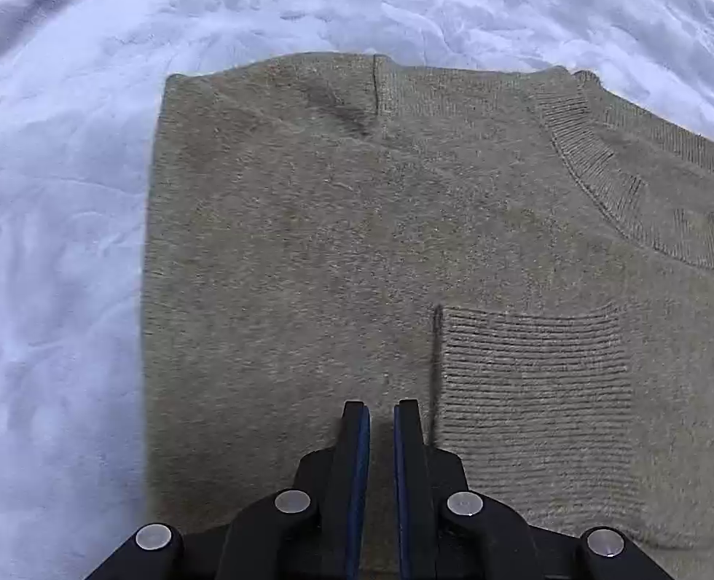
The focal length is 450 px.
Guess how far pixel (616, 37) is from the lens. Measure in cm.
Pixel (616, 37) is at a depth of 22.8 cm.
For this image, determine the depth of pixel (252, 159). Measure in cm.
Along the camera's viewing axis, pixel (252, 159) is 14.6 cm out.
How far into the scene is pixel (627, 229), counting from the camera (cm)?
Along the camera's viewing axis, pixel (627, 229) is 17.2 cm out.
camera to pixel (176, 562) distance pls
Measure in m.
The distance from the camera to pixel (176, 562) is 0.062 m.
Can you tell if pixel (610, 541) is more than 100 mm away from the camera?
no
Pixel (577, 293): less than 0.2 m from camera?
yes
